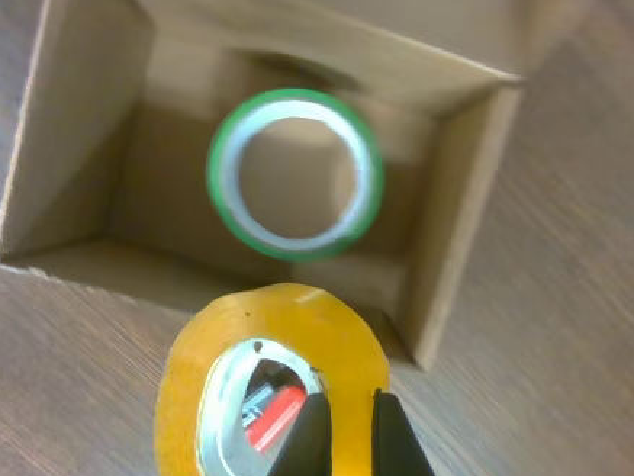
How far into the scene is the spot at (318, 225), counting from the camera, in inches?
~11.9 in

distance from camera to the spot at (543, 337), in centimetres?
~31.0 cm

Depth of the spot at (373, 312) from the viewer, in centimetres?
~30.4 cm

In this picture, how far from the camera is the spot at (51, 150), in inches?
~8.9 in

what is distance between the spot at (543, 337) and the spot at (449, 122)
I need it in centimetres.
~15.9 cm

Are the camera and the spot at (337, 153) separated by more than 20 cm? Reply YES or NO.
YES

